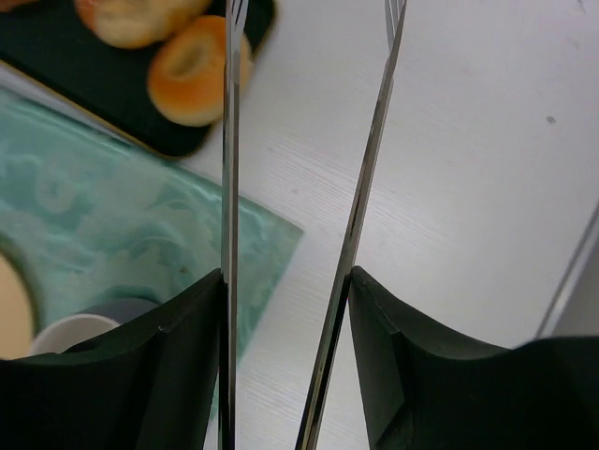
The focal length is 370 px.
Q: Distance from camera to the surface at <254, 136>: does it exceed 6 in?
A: Yes.
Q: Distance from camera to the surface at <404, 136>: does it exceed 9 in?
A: Yes.
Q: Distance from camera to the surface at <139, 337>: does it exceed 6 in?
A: No.
